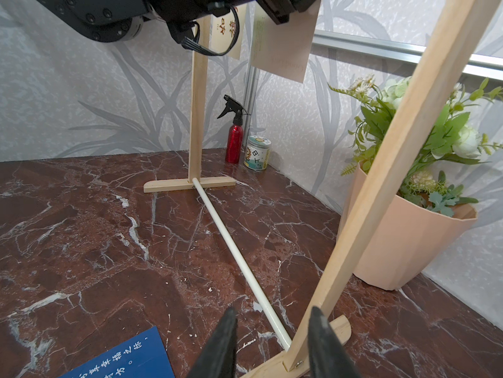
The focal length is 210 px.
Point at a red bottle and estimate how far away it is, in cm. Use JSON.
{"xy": [232, 105], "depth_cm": 65.6}
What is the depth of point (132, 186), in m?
0.492
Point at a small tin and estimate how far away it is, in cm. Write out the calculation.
Position in the image: (258, 144)
Opposite edges: (245, 151), (269, 155)
Size in the image = √((269 − 245)² + (155 − 151)²) = 24 px
Real size ≈ 7.8 cm
Depth = focal length × real size ÷ size in the image = 210 × 7.8 ÷ 24 = 68.2 cm
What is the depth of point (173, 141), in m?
0.743
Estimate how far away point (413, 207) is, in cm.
31.4
